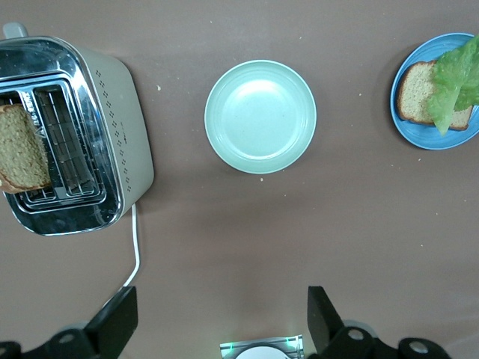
Suppose the toaster was the goal and the gripper had been traveling to the left as the camera sees it. Has it overshot or stopped short?
Answer:
stopped short
If the camera turned away from the toaster by mistake, from which edge of the view would the toaster leave, left or right?
Answer:
left
